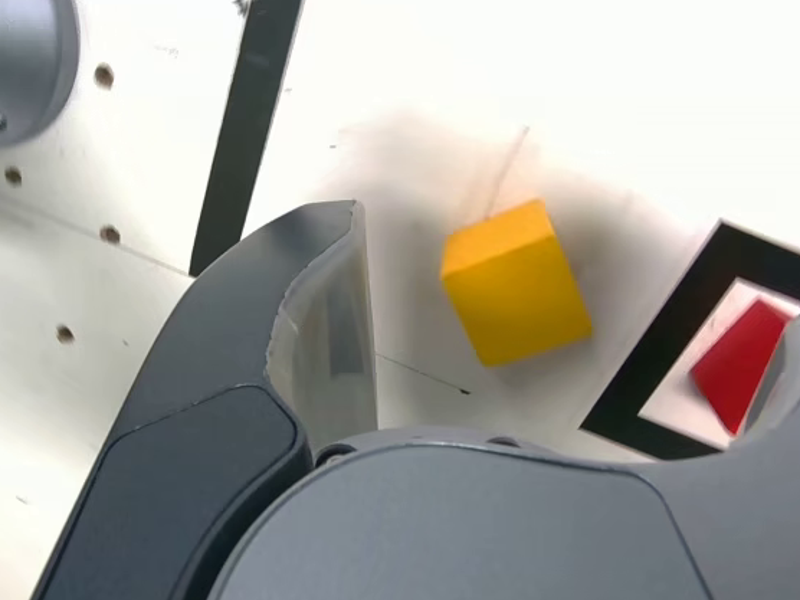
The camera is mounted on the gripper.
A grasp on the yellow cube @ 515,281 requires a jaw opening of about 3.9 cm.
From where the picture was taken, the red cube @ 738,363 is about 22.0 cm away.
